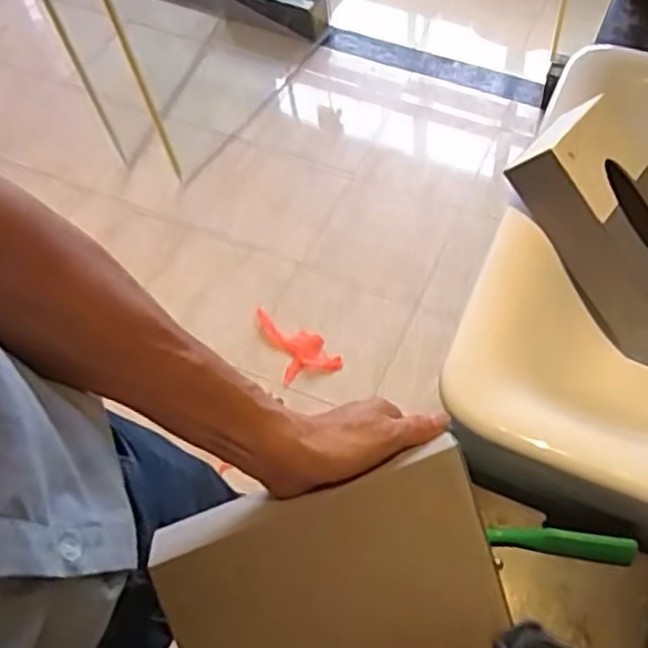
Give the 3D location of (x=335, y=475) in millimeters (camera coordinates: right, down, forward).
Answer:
(13, 100, 510)

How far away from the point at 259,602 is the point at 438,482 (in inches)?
5.65

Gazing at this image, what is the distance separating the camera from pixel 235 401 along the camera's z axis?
48.7 centimetres

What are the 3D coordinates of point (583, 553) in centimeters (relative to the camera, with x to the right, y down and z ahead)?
(24.1, 20.6, 65.4)

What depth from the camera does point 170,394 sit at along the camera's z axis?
479mm

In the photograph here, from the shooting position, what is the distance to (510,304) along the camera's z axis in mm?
905

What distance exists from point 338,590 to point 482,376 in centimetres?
23.2

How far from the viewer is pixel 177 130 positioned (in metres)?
1.904

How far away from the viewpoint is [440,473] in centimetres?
52.3

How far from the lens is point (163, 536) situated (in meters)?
0.550

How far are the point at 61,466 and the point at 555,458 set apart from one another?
39.4 cm

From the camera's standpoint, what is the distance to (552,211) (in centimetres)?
69.4

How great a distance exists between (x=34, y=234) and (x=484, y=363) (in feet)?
1.311

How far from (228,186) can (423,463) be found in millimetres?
1433

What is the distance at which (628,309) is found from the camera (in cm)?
69.8

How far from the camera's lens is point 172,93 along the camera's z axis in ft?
7.903

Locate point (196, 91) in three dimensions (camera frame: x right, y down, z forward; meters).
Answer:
(-0.386, -0.757, 2.369)

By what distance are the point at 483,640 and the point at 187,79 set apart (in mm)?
2149
